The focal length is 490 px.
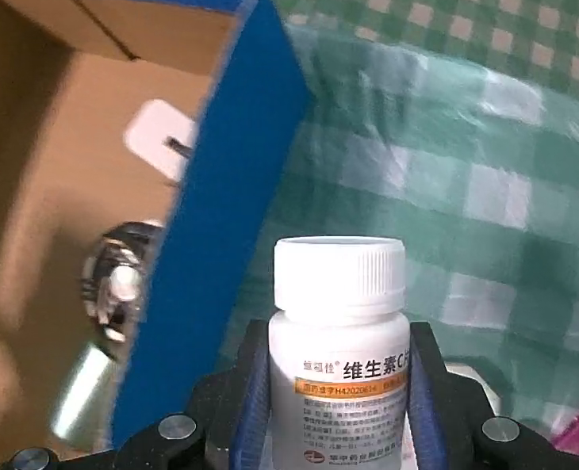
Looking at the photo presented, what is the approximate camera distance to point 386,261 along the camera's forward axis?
0.098 meters

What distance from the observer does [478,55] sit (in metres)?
0.589

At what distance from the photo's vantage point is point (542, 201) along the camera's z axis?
0.234m

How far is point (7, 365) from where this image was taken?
0.946ft

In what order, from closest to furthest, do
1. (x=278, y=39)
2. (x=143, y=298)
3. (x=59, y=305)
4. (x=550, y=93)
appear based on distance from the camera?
(x=143, y=298)
(x=278, y=39)
(x=550, y=93)
(x=59, y=305)

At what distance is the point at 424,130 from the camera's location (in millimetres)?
252

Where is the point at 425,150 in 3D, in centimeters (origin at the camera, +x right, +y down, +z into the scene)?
(7.2, -4.5, 25.1)

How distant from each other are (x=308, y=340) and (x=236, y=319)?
0.165 m

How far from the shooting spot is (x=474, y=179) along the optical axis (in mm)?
244

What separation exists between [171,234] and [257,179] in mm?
79

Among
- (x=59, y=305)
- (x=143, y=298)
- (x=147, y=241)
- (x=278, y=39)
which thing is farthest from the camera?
(x=59, y=305)

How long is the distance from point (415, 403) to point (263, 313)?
164 mm

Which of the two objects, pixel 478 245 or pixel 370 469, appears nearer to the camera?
pixel 370 469

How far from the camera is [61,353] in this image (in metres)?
0.280

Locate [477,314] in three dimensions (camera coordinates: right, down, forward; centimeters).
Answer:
(9.5, 4.1, 23.4)

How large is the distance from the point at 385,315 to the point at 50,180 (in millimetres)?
274

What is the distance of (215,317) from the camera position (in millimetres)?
233

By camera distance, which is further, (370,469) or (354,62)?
(354,62)

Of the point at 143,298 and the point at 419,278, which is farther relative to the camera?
the point at 419,278

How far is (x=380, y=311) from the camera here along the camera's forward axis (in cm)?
9.8

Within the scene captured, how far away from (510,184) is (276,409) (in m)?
0.192

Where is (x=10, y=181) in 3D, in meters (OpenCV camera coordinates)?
(-0.199, -0.036, 0.307)

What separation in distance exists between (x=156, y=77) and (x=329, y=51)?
0.110 meters
